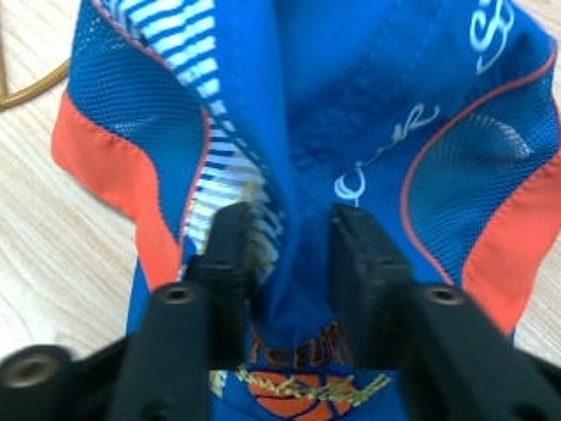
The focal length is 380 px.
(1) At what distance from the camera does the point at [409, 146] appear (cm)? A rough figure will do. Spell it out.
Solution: eleven centimetres
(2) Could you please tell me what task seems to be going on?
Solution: Handling a piece of blue fabric
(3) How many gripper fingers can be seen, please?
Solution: Two fingers
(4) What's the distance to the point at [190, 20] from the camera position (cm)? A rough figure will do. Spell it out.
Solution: seven centimetres
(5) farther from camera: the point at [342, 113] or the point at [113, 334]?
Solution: the point at [113, 334]
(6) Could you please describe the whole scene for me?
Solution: A black two-fingered gripper is holding or hovering over a bright blue piece of fabric with mesh panels and orange-red trim, lying on a light wood-grain surface. The fabric has white lettering, a striped section and an orange ball design near the bottom. Part of a brownish-gold curved object shows at the left edge.
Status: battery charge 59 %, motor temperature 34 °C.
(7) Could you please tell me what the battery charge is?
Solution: The battery charge is 59 %.
